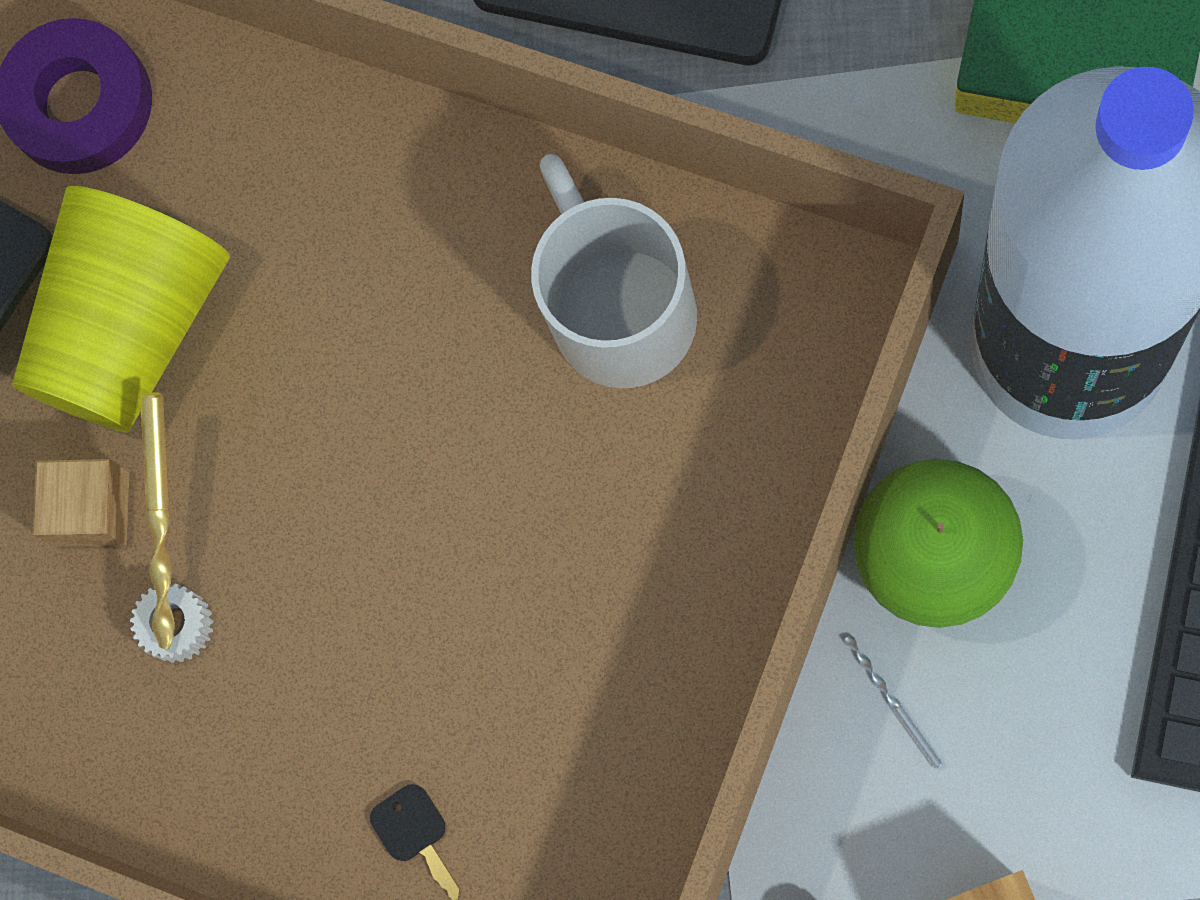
Operator: What's the cup at (112, 306)'s width in centimetres? Format: JSON
Robot: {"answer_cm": 7}
Operator: Length of the cup at (112, 306) (longest side) in centimetres? Format: JSON
Robot: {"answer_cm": 10}
